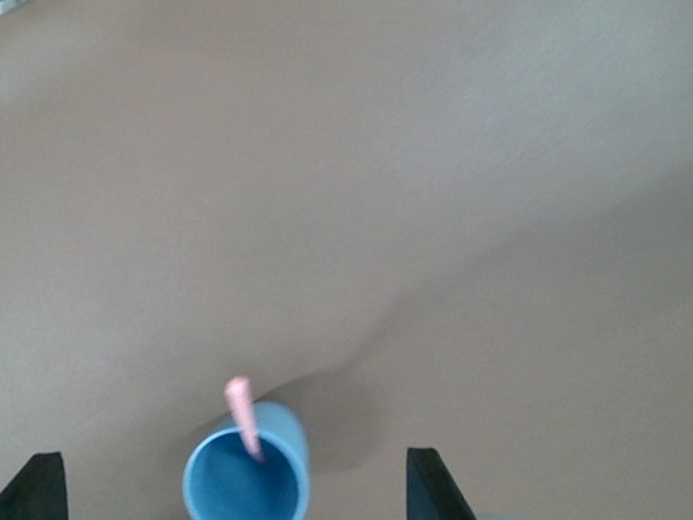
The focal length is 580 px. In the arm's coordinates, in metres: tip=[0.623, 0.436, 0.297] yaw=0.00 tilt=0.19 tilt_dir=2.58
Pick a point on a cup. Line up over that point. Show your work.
Cup: pixel (247, 496)
Spot straight below the gripper: (319, 319)
Offset right in the picture ≈ -0.048 m
Offset up in the picture ≈ -0.120 m
Picture right, in the arm's axes = (cos(yaw), sin(yaw)) = (cos(0.00), sin(0.00)) = (1.000, 0.000)
Picture up, in the arm's axes = (-sin(yaw), cos(yaw)) = (0.000, 1.000)
Move = offset right × picture right + offset up × picture up = -0.048 × (1.000, 0.000) + (-0.120) × (0.000, 1.000) = (-0.048, -0.120) m
New position = tip + move = (0.623, 0.436) + (-0.048, -0.120) = (0.575, 0.316) m
Length of the move = √((-0.048)² + (-0.120)²) = 0.129 m
Lined up to begin with (within 0.02 m)? 0.129 ≥ 0.02, so no
